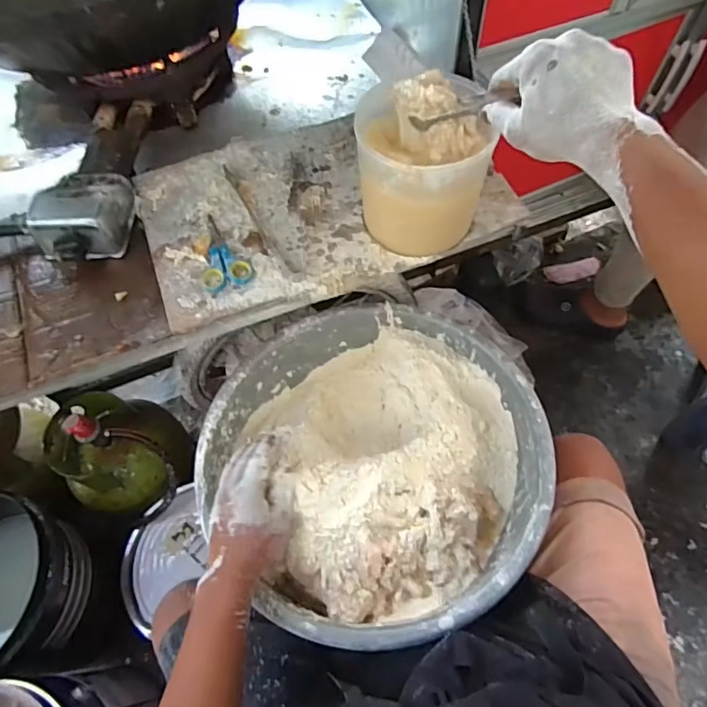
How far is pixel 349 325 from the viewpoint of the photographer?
0.759 m

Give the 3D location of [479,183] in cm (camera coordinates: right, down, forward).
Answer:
(14.9, -20.1, 59.6)

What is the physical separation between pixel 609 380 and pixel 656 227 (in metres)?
1.025

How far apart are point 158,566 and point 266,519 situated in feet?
2.118

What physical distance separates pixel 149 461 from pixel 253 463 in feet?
2.020

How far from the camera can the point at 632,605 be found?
1.819ft

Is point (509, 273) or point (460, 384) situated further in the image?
point (509, 273)

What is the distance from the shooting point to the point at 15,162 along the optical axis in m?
0.788

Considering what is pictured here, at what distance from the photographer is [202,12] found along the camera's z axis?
1.950 ft

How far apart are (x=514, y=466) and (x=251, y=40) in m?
0.849

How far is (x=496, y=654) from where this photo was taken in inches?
18.50

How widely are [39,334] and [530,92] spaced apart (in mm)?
599

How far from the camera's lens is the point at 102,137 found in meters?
0.710

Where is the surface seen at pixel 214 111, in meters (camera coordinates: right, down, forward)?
(-0.227, -0.397, 0.827)

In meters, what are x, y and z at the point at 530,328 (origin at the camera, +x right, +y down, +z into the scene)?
(0.474, -0.066, 1.351)

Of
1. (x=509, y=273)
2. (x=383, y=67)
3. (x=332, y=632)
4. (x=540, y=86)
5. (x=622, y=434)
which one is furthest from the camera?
(x=509, y=273)

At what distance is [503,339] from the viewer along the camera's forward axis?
1.118 meters

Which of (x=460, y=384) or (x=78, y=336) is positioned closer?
(x=78, y=336)

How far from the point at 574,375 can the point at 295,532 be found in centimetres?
100.3

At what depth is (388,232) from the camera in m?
0.623

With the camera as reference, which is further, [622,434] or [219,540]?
[622,434]

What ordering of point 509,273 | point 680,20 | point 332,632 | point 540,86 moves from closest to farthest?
point 540,86 < point 332,632 < point 680,20 < point 509,273

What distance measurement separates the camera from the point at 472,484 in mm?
652
